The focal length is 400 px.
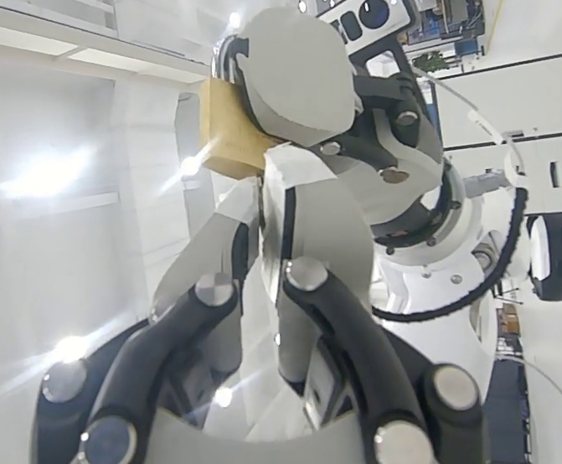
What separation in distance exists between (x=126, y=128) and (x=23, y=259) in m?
1.48

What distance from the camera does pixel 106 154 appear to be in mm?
3467

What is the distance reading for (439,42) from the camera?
515.2cm

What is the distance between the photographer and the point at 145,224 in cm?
379.5

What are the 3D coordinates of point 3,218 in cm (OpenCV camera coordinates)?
(-199.3, -8.9, 271.2)

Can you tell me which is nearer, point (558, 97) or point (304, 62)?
point (304, 62)

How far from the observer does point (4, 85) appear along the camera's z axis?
8.707 feet

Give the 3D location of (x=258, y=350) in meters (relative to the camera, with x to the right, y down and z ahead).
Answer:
(-0.257, 1.420, 5.166)

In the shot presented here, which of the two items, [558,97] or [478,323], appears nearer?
[478,323]

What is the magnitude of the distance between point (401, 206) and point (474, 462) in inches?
6.21

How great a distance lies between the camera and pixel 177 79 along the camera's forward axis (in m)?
3.99

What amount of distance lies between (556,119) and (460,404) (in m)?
2.29

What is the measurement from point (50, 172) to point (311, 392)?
349.0 centimetres

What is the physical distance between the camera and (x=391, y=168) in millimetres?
181

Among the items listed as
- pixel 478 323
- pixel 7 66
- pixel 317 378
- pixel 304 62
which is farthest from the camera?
pixel 7 66

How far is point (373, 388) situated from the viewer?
0.236ft

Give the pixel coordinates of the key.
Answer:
(265, 244)

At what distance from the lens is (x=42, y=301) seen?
296.9 centimetres
